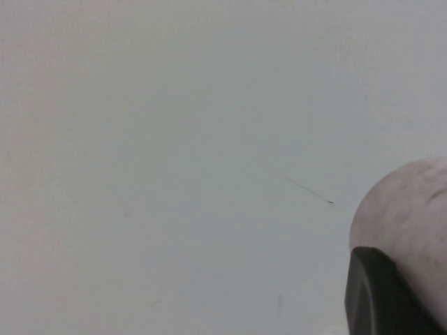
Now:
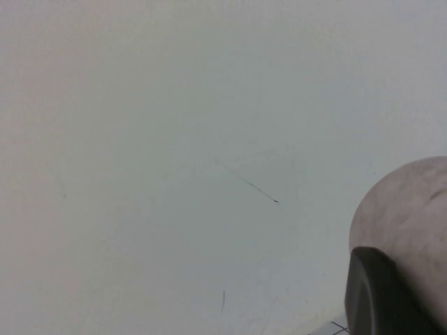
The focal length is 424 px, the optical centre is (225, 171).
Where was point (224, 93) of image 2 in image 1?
[282, 107]
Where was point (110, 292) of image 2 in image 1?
[189, 306]
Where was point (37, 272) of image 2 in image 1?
[122, 290]
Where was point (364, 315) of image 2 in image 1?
on the gripper
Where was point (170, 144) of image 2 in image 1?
[233, 161]
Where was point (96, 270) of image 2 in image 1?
[174, 285]
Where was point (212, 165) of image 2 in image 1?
[276, 178]
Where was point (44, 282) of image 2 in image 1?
[129, 298]
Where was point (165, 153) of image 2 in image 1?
[230, 170]
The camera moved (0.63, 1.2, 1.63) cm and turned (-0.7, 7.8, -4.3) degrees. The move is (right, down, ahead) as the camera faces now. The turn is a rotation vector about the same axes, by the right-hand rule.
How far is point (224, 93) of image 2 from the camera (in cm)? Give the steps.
In image 1: (282, 107)
Lens distortion: small
With the camera's turn undone = (282, 107) rotated by (0.7, -7.8, 4.3) degrees = (229, 105)
Disparity in y = 105 - 93 = 12 px
Pixels from centre = 105 - 171 = -66 px
Depth = (focal length * move down - pixels from centre * move ahead) / disparity = (424 * 1.2 - (-66) * 1.63) / 12 = (508.8 - (-107.58)) / 12 = 616.38 / 12 = 51.4 cm
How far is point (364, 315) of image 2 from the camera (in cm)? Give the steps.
In image 1: it moves with the camera, so can't triangulate
Estimated depth ≈ 9.9 cm
